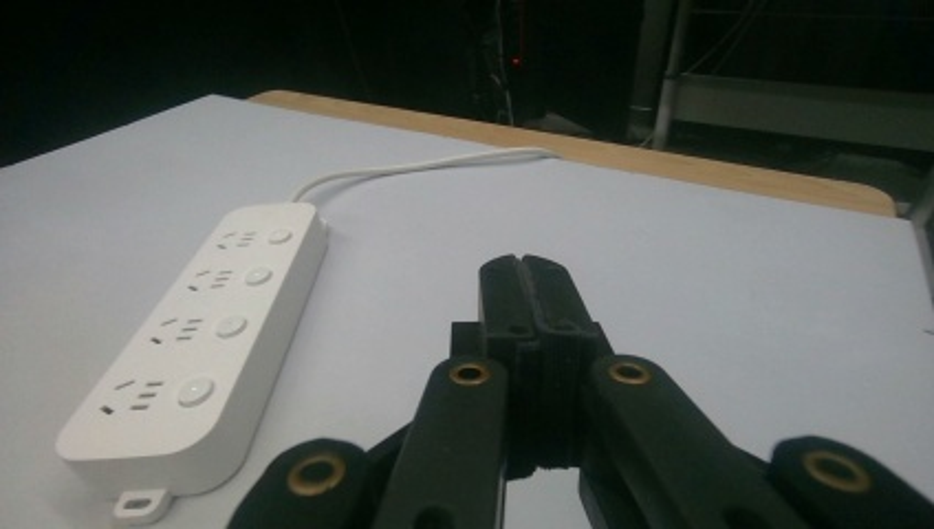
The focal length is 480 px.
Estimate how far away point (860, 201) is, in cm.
40.7
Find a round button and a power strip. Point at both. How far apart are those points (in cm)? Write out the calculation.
Round button: pixel (197, 391), depth ≈ 21.6 cm
Power strip: pixel (159, 428), depth ≈ 20.3 cm
Difference across the image ≈ 1.5 cm
Depth difference = 21.6 − 20.3 = 1.3 cm
Straight-line distance = √(difference across the image² + depth difference²) = √(1.5² + 1.3²) = 2.0 cm
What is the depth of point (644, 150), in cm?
51.5
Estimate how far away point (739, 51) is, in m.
1.810
